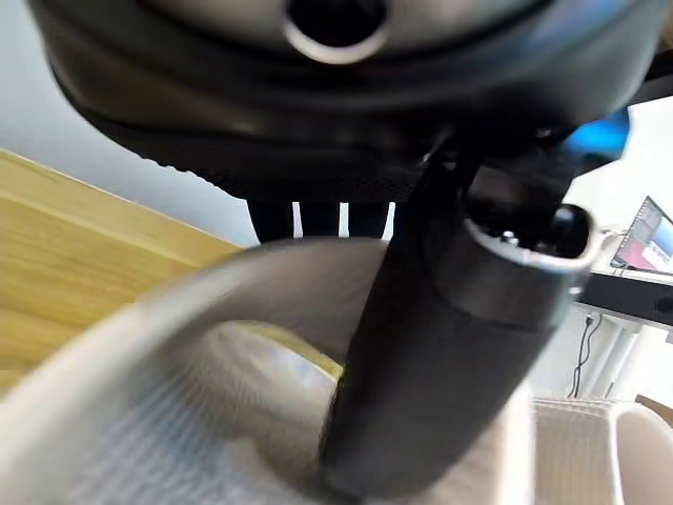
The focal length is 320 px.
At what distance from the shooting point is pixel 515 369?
0.06 metres

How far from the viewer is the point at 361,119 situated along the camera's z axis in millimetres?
51

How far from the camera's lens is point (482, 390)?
64 millimetres

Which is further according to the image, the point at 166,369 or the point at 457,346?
the point at 166,369

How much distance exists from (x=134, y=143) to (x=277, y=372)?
0.08 metres

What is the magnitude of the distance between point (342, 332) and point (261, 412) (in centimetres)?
4.4

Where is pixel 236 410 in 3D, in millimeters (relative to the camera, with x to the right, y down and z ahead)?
(-36, 45, 98)

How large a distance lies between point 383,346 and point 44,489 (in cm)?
7.5

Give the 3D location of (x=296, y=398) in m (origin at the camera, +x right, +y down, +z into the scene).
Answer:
(-0.020, 0.046, 0.111)

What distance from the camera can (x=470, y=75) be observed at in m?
0.05

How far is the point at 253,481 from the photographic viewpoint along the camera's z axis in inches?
3.38

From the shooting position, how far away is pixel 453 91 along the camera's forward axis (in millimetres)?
48

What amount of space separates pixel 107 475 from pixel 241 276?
0.171 ft

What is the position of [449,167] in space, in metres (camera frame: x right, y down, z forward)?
(0.017, -0.017, 0.056)

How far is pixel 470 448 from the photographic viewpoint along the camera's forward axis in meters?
0.07

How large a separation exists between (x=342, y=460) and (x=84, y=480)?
58 mm

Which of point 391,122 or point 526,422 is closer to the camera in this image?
point 391,122

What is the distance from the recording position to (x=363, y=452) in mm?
81

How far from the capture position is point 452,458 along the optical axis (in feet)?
0.25

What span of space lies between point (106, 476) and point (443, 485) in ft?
0.26

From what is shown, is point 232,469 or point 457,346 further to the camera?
point 232,469
